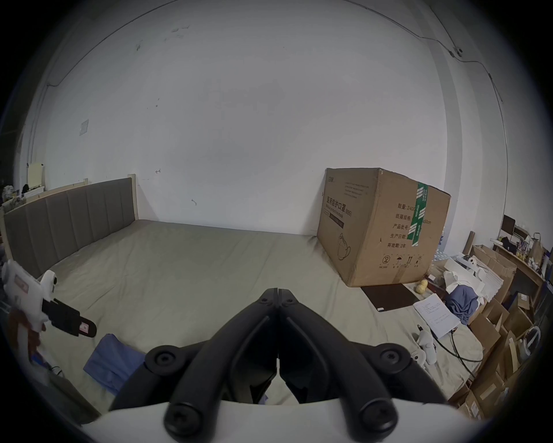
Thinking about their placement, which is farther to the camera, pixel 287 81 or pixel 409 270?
pixel 287 81

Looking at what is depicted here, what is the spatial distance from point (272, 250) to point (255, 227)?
340 millimetres

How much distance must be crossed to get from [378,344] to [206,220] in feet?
3.968

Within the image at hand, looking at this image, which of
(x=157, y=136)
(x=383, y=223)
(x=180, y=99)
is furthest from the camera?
(x=157, y=136)

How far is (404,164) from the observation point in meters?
1.054

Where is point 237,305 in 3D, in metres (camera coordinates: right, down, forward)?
(-0.125, 0.267, 0.474)

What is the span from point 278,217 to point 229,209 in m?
0.354

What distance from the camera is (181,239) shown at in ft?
2.848

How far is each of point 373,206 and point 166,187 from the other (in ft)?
4.324

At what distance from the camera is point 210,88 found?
0.856 m

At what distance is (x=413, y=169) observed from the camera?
106.6 cm

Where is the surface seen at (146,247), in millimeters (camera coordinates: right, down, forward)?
(-699, 135, 701)

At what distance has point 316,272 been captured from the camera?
0.714 metres

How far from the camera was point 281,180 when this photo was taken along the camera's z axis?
3.575ft

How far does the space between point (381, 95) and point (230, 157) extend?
1302 mm

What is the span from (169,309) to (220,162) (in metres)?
0.931

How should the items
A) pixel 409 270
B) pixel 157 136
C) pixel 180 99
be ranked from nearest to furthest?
pixel 409 270, pixel 180 99, pixel 157 136

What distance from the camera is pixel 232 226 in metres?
1.165

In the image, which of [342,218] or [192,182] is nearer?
[342,218]

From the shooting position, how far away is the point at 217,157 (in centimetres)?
102.0

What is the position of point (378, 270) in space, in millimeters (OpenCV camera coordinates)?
(441, 212, 603)

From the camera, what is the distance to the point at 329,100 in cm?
91.5

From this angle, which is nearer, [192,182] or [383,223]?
[383,223]
